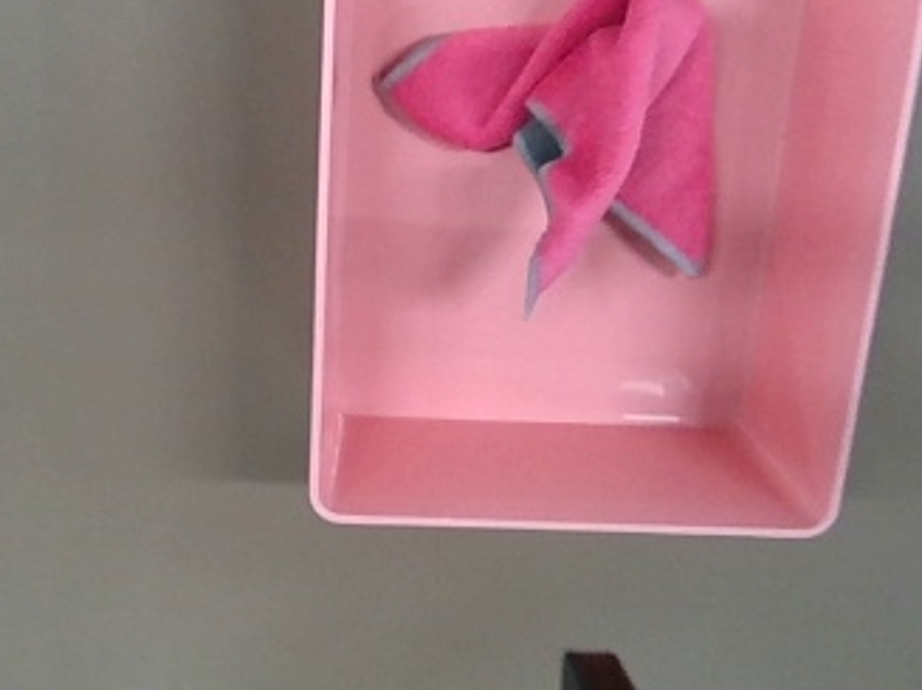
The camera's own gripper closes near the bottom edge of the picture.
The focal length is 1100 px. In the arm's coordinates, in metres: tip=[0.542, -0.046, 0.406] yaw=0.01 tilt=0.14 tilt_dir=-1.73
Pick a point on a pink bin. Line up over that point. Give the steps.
Pink bin: at (599, 477)
Going straight down, the gripper lands at: (311, 196)
Error right in the image ≈ 0.141 m
Error up in the image ≈ -0.129 m
Image right, in the arm's axes = (cos(yaw), sin(yaw)) = (cos(0.01), sin(0.01)) = (1.000, 0.010)
Image up, in the arm's axes = (-sin(yaw), cos(yaw)) = (-0.010, 1.000)
Move = error right × image right + error up × image up = 0.141 × (1.000, 0.010) + (-0.129) × (-0.010, 1.000) = (0.142, -0.128) m
New position = tip + move = (0.542, -0.046) + (0.142, -0.128) = (0.684, -0.174) m
Distance to move = √(0.142² + (-0.128)²) = 0.191 m
Lined up to begin with (within 0.02 m)? 0.191 ≥ 0.02, so no
